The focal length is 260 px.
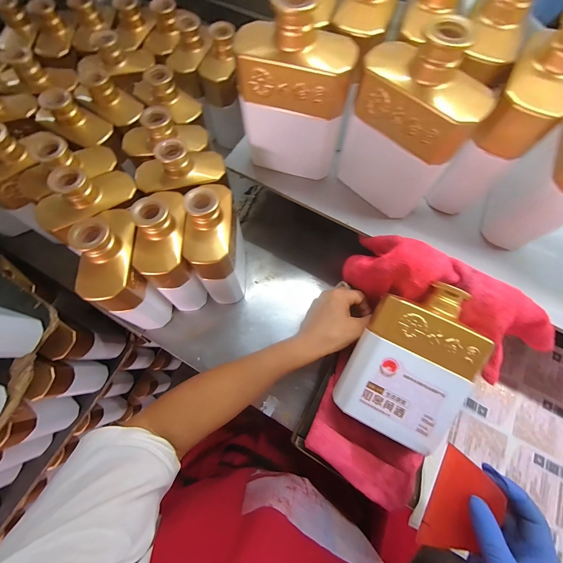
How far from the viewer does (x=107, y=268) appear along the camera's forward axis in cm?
27.5

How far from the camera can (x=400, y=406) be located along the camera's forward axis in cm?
26.0

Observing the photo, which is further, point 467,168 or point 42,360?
point 42,360

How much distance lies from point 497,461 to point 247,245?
0.46 m

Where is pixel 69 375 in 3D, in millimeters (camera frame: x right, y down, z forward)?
(-357, 158, 431)

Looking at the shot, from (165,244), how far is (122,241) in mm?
47

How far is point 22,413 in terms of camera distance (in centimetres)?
40.3

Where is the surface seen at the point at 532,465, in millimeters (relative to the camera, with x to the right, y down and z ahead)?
(326, 240, 333)

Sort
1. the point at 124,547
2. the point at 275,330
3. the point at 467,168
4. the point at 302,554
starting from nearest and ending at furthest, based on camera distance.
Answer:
the point at 124,547 < the point at 302,554 < the point at 467,168 < the point at 275,330

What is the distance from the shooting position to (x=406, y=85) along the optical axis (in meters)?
0.21

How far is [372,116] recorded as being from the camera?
9.64 inches

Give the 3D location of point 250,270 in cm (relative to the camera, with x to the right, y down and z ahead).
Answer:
(-5.1, -1.8, 42.2)

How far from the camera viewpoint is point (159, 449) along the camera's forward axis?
25.0cm

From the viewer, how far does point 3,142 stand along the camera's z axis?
0.986 ft

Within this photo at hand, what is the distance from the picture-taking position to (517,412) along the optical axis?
35.4 cm

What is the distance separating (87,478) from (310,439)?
0.691ft

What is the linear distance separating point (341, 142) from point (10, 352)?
512 millimetres

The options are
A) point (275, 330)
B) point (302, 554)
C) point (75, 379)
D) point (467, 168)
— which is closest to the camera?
point (302, 554)

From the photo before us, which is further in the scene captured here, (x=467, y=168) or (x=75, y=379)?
(x=75, y=379)

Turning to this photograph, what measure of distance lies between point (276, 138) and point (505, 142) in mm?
227

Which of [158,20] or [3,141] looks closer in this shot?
[3,141]

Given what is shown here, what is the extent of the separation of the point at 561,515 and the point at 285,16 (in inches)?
24.24

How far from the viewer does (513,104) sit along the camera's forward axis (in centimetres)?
20.9
